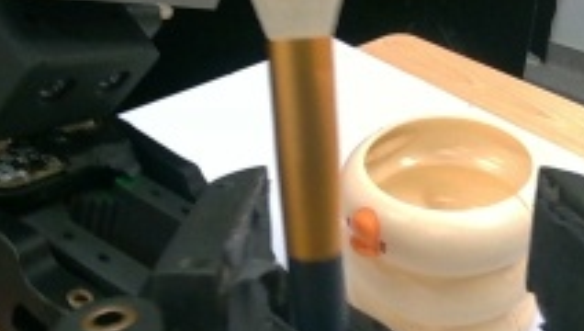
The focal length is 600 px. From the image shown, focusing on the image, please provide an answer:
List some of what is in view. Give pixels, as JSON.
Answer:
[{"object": "makeup brush", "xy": [304, 175]}]

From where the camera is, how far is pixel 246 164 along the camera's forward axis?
46.1cm

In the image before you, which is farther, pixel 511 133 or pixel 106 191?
pixel 511 133

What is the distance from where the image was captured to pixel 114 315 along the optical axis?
7.1cm

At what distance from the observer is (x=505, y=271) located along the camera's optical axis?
252mm

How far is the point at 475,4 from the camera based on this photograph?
4.726 feet

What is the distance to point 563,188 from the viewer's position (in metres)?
0.094

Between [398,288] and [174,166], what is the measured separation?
127 mm

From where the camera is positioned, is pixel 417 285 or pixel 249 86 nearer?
pixel 417 285

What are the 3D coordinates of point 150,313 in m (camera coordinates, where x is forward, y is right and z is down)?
(0.070, -0.016, 0.017)

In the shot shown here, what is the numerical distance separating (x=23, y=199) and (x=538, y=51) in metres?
1.957

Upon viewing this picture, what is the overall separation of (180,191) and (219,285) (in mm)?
113

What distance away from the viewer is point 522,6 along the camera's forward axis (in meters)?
1.395

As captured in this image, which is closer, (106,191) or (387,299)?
(106,191)

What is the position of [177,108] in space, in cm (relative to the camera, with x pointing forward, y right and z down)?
(54.0, -9.9, -4.9)

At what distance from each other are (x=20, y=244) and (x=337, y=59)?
48.3cm

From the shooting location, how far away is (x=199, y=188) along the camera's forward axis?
0.182 meters

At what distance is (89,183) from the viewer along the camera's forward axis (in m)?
0.162
